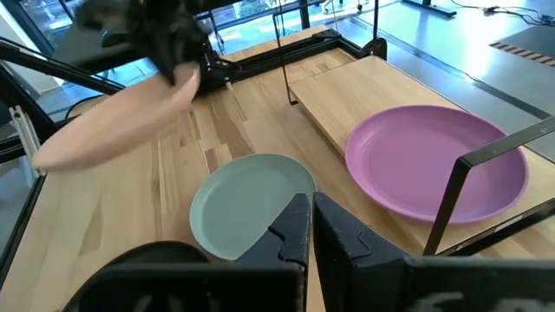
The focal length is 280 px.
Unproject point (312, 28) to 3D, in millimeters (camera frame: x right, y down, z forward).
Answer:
(87, -379, 832)

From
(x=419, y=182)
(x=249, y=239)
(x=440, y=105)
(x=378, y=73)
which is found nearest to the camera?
(x=419, y=182)

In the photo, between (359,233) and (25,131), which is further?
(25,131)

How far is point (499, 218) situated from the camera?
28.8 cm

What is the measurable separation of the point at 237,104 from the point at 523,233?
1.720 ft

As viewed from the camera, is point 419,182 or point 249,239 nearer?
point 419,182

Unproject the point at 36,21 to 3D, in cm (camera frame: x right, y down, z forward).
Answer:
(-235.6, -128.9, 267.3)

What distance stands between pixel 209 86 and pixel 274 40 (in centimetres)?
26.6

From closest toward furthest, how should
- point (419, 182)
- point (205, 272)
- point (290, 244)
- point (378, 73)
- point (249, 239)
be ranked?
point (205, 272)
point (290, 244)
point (419, 182)
point (249, 239)
point (378, 73)

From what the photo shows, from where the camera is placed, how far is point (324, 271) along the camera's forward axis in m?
0.081

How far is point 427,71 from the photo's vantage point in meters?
2.104

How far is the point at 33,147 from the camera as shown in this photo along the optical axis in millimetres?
572

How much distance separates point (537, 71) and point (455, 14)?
44.01 inches

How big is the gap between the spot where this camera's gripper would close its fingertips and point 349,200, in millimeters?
300

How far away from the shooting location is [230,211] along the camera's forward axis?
16.29 inches

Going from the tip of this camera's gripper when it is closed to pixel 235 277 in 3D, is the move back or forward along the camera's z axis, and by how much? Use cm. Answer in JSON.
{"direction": "back", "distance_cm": 7.4}

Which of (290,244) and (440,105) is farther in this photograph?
(440,105)

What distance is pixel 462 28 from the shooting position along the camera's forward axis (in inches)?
97.47

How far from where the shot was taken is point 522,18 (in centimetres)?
240.6

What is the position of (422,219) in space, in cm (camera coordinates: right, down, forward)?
(14.2, 6.5, 28.6)

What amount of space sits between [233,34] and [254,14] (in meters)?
0.375

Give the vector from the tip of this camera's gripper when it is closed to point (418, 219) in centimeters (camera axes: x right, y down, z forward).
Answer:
(12.8, 4.7, 17.9)

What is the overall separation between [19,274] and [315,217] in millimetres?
516

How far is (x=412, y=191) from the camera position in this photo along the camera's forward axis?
12.97 inches

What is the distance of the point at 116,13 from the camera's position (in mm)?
316

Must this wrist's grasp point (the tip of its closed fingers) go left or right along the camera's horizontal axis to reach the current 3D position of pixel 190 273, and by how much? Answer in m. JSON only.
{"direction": "left", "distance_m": 0.022}

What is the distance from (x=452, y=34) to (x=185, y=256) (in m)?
2.875
